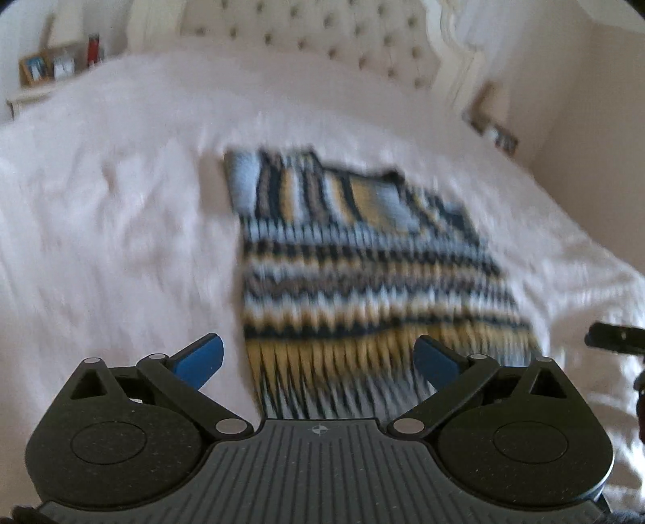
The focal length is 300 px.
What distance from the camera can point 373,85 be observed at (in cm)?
93.6

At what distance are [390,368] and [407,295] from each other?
0.301 ft

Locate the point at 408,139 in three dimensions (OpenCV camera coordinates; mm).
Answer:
(217, -321, 690)

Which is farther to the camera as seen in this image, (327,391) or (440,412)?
(327,391)

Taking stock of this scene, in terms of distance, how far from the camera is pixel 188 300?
0.239 metres

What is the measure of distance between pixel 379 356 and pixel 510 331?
0.199m

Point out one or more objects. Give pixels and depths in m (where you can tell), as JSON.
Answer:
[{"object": "striped knit sweater", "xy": [362, 262], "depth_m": 0.332}, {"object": "red bottle", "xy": [92, 51]}, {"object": "tufted headboard", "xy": [323, 36], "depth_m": 0.987}, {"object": "white bedspread", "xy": [121, 202], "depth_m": 0.281}]

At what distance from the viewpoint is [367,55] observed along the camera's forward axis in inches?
41.92

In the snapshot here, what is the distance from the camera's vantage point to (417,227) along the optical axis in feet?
1.357

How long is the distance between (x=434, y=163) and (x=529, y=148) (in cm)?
144.8

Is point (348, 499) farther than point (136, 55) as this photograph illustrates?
No

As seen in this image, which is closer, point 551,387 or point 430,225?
point 551,387

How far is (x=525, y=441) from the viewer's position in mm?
46

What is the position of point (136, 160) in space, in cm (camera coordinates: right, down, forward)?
(-25.9, -14.7, 34.0)

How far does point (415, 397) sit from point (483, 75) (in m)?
1.638

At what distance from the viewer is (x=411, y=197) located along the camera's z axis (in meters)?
0.472

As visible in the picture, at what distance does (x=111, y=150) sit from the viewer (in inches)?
13.13

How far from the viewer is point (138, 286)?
0.735 feet
